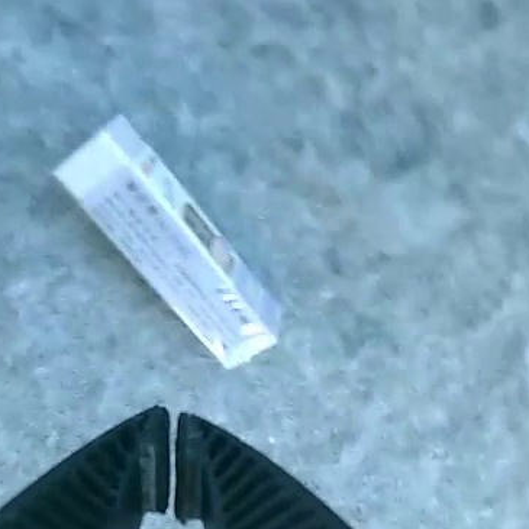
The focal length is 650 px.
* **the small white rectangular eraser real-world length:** 6.2 centimeters
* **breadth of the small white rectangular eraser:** 2.0 centimeters
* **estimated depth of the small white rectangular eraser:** 14.5 centimeters
